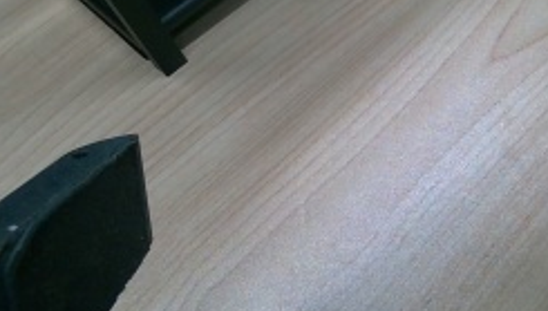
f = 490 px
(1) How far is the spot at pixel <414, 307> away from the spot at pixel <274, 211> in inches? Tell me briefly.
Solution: Around 1.4 inches.
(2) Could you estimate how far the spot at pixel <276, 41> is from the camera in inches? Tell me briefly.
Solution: Its depth is about 5.5 inches.
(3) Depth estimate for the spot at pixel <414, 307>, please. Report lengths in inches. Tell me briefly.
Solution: Estimated at 3.2 inches.
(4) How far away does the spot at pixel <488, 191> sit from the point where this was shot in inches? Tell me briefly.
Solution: It's 3.5 inches away.
